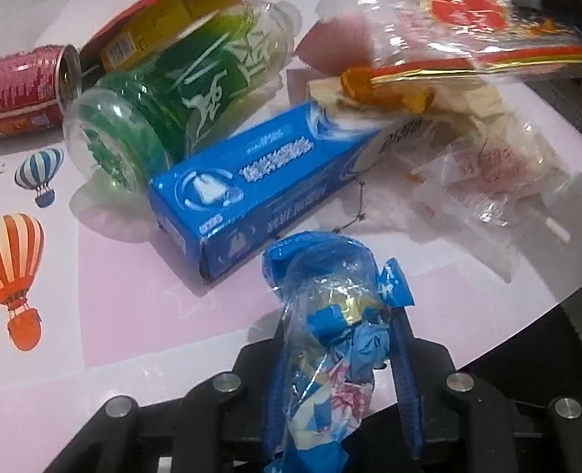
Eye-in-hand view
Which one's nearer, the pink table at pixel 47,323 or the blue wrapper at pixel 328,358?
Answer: The blue wrapper
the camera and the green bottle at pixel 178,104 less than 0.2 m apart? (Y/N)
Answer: Y
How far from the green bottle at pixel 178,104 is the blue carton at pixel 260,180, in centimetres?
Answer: 5.9 cm
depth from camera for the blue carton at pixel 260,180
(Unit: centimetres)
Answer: 16.5 cm
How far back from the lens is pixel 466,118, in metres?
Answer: 0.214 m
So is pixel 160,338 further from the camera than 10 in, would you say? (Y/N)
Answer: N
